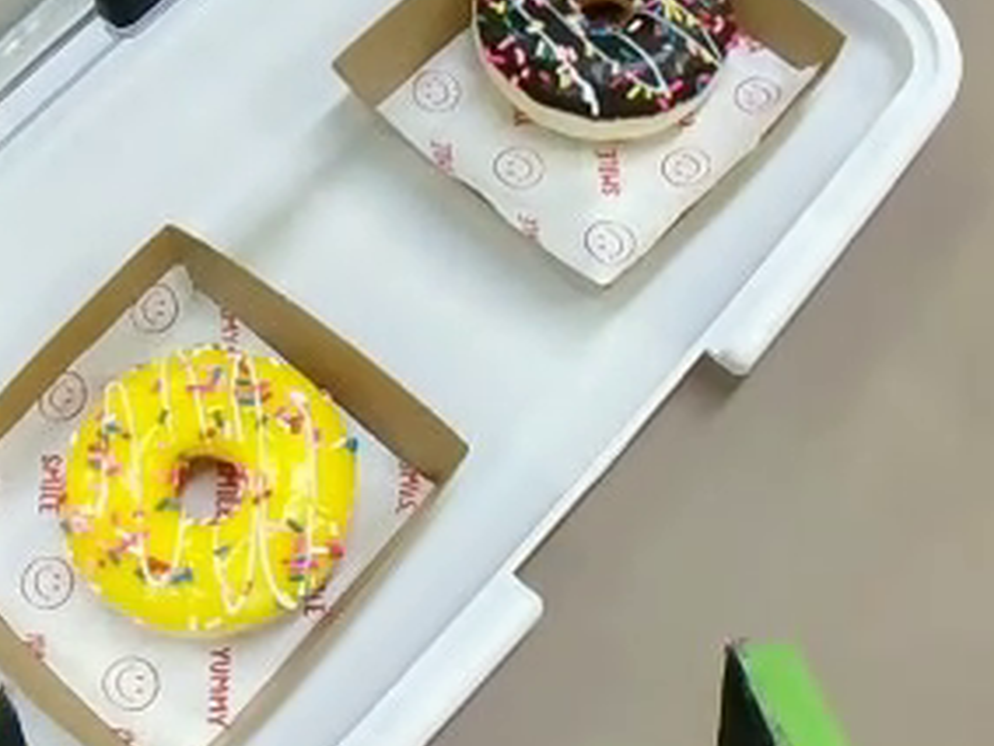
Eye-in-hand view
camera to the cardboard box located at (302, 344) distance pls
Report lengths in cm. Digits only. 41.5
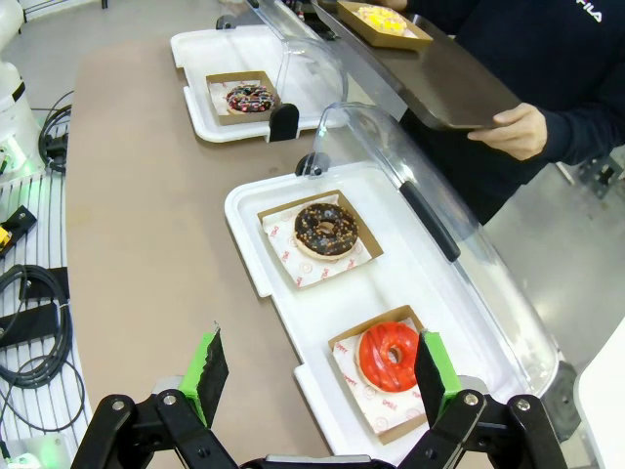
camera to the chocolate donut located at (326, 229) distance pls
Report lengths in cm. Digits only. 50.7
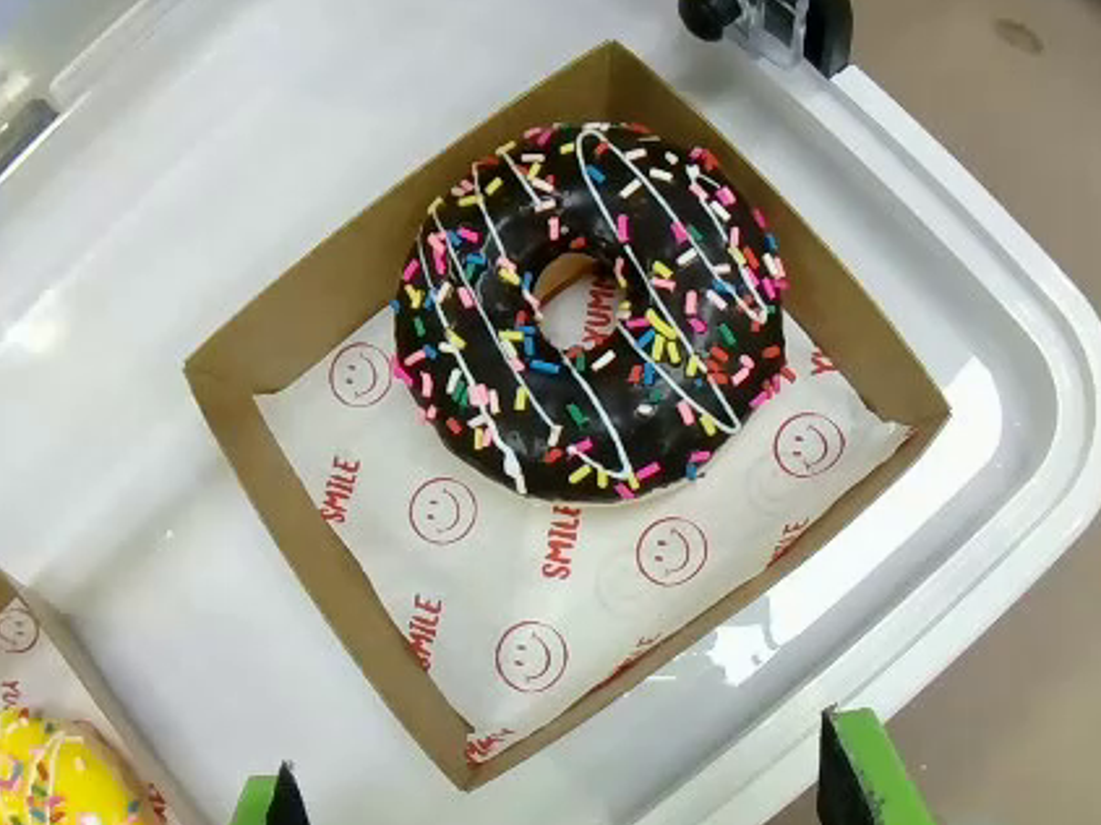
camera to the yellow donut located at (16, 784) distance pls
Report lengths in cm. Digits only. 22.1
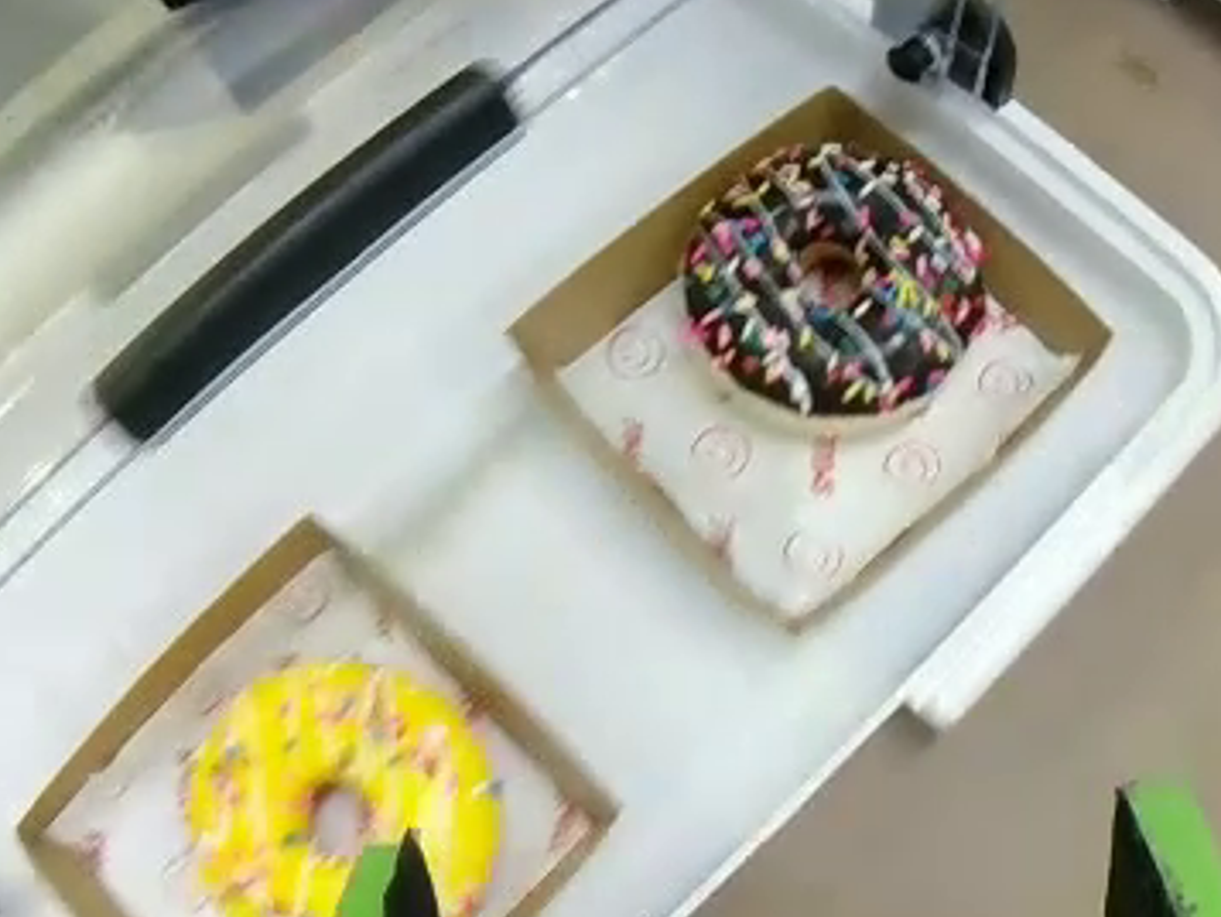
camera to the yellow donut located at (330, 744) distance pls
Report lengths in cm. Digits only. 32.6
